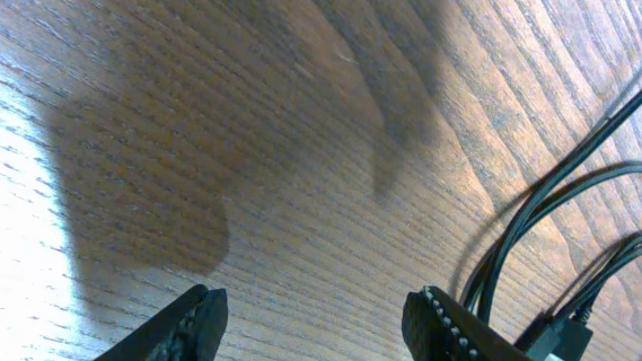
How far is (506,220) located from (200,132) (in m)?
0.128

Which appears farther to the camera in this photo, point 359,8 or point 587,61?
point 587,61

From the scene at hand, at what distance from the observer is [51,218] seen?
84 millimetres

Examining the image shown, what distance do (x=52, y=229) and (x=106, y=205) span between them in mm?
13

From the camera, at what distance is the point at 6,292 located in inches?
3.34

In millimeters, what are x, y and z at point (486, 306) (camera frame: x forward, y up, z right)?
(157, -54, 71)

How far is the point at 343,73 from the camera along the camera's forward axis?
0.104 meters

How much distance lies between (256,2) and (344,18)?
2.5cm

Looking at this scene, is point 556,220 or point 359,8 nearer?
point 359,8

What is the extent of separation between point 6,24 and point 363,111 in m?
0.086

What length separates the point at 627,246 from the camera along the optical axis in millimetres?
203

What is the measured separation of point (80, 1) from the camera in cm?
7.5

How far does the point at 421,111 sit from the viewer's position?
12.0 centimetres

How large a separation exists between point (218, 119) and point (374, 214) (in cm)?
6.0

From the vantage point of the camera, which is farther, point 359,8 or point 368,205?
point 368,205

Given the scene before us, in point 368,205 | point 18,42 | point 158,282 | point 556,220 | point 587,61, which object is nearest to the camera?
point 18,42

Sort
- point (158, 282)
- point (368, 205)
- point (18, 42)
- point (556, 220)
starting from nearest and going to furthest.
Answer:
point (18, 42), point (158, 282), point (368, 205), point (556, 220)

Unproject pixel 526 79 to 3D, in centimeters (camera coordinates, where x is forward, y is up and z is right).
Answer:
(13.6, 3.7, 7.6)

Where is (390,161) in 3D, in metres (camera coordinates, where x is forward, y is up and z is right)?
(0.120, 0.006, 0.023)

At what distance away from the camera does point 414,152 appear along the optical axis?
12.4cm

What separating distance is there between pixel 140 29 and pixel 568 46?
0.149 meters

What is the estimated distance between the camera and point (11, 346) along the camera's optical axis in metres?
0.089

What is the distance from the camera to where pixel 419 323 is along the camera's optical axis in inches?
3.73
